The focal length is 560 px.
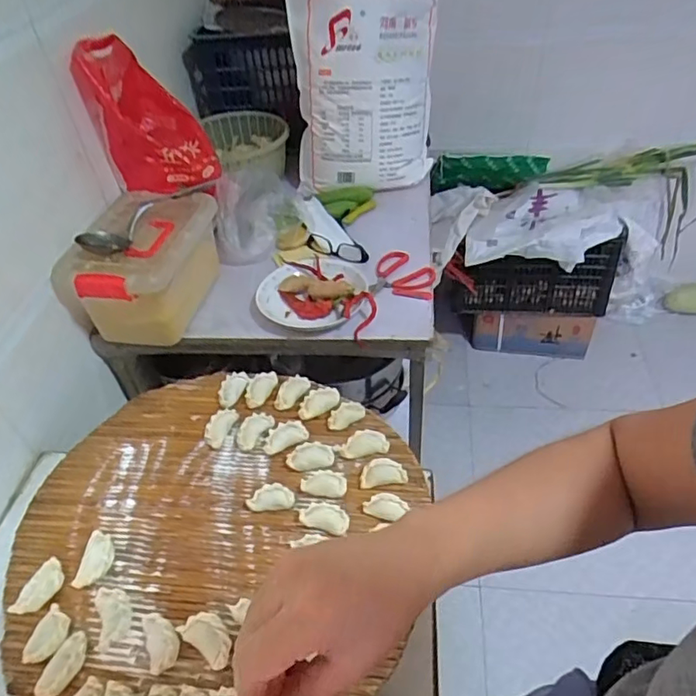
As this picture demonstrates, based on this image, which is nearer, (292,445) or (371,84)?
(292,445)

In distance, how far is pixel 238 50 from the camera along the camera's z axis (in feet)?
4.722

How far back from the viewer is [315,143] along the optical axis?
1290mm

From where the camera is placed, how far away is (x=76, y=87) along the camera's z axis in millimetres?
1008

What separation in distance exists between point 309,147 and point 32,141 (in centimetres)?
59.3

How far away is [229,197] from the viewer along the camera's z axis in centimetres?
110.6

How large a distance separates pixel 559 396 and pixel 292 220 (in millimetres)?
1087

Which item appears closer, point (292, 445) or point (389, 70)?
point (292, 445)

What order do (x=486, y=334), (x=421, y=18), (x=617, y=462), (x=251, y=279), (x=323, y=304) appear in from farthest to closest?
(x=486, y=334) > (x=421, y=18) > (x=251, y=279) > (x=323, y=304) > (x=617, y=462)

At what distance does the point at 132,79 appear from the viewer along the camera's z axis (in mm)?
1114

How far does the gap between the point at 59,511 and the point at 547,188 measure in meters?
1.625

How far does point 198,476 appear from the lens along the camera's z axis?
26.68 inches

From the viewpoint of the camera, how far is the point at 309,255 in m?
1.165

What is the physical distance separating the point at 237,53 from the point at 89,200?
2.202 ft

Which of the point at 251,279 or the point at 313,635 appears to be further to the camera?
the point at 251,279

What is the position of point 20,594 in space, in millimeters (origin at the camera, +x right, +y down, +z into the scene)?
(-332, 250, 557)

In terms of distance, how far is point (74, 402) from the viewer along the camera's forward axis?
3.251 ft

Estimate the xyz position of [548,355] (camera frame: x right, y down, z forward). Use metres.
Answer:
(0.699, 0.029, 1.935)

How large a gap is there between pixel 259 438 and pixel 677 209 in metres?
1.586

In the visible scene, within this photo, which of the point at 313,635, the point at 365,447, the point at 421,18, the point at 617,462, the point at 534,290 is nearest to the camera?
the point at 313,635

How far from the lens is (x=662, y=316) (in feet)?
6.552

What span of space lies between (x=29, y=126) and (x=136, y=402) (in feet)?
1.597

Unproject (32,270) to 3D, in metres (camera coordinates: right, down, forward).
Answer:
(-0.494, -0.120, 0.889)
